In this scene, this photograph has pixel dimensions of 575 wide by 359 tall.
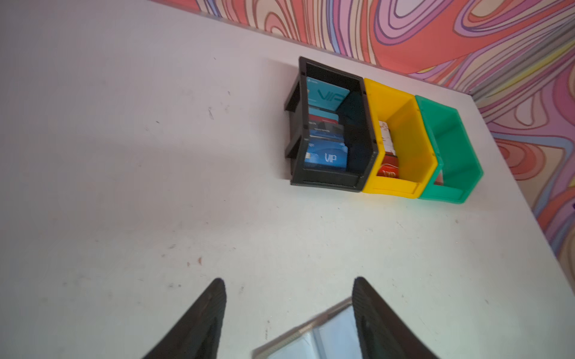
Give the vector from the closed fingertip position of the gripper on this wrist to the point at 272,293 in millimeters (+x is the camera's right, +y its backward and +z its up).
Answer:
(-19, -156, -85)

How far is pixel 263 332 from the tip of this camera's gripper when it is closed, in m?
0.184

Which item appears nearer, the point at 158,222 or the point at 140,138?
the point at 158,222

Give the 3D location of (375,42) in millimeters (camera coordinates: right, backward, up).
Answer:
(219, -509, 320)

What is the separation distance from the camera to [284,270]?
265mm

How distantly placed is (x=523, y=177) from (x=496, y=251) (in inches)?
12.95

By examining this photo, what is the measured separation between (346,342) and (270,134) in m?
0.290

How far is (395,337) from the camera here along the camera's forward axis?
6.2cm

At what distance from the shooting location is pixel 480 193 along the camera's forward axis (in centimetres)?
48.0

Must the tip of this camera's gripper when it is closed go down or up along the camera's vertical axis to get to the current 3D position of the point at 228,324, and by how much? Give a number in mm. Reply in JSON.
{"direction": "down", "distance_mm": 103}

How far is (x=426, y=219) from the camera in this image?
38.7cm

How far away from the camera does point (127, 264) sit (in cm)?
21.3

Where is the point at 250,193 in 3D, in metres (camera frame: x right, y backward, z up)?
(-0.054, -0.287, -0.022)

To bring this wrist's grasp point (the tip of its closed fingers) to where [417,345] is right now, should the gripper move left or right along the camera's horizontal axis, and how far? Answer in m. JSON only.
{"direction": "right", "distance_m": 0.039}

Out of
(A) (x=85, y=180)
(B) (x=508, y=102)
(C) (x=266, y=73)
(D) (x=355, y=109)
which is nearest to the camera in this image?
(A) (x=85, y=180)

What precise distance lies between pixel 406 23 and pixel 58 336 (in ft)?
2.440

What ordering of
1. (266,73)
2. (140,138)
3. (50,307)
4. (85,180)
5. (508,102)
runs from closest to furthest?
(50,307), (85,180), (140,138), (266,73), (508,102)

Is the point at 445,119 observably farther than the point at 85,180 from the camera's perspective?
Yes

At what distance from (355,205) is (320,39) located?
387 millimetres

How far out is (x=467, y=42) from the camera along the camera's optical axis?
53.8 cm

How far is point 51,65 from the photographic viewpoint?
0.846 ft

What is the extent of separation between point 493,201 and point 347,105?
17.43 inches

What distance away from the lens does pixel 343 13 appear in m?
0.444

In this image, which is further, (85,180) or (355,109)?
(355,109)

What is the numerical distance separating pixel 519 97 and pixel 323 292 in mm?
820

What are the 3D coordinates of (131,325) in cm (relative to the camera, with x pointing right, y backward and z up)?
(-15.4, -19.8, -13.7)

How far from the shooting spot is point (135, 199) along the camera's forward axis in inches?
9.31
